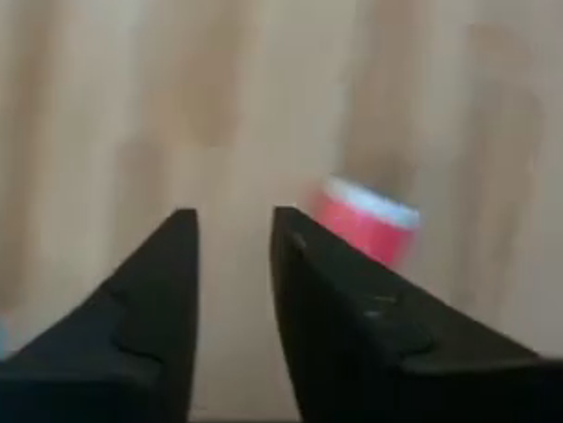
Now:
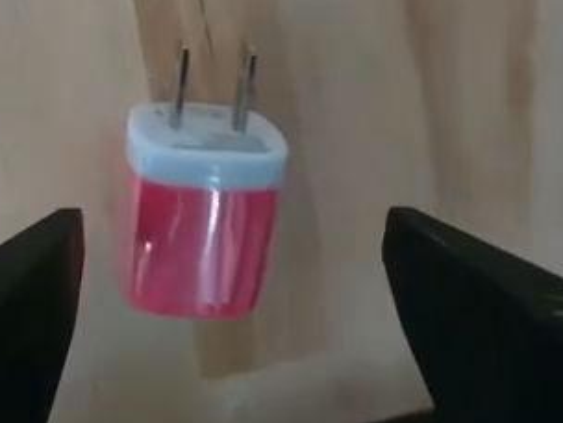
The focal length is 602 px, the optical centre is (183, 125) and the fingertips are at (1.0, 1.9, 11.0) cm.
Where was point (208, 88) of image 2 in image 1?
[361, 174]
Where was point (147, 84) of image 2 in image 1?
[336, 165]
